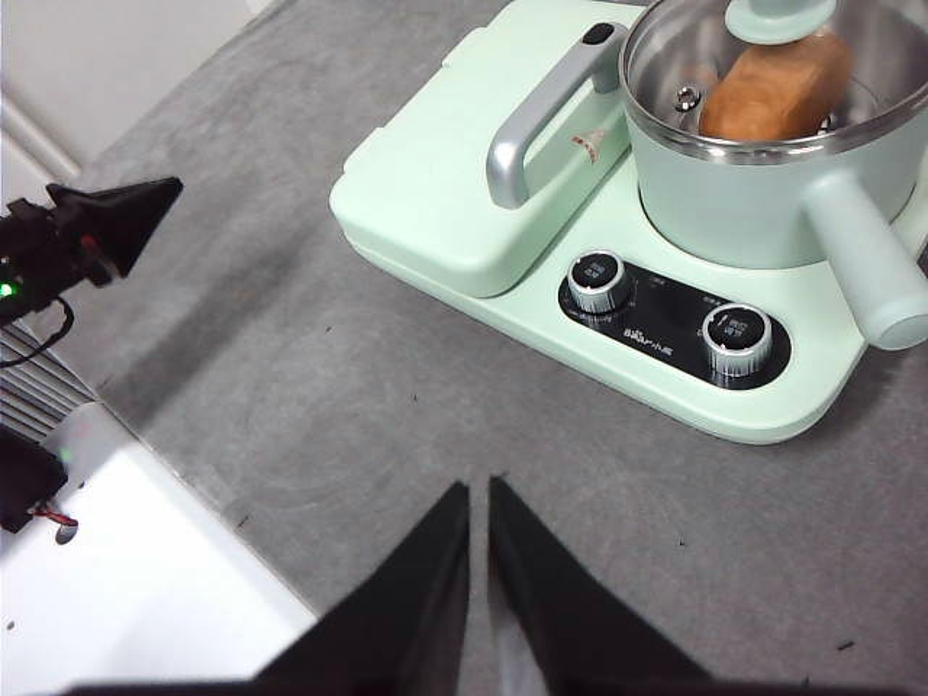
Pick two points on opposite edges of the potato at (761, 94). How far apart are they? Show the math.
Physical span ≈ 7.5 cm
Edges: (704, 107), (850, 75)
Span in the image = √((850 - 704)² + (107 - 75)²) = 149 px
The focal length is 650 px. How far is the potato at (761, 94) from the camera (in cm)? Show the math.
Depth = focal length × physical span / span in the image = 650 × 7.5 / 149 = 32.7 cm
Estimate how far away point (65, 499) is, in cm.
51.3
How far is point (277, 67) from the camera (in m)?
0.785
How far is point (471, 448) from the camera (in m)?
0.428
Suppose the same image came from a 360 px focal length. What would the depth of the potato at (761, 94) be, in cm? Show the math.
Depth = focal length × physical span / span in the image = 360 × 7.5 / 149 = 18.1 cm
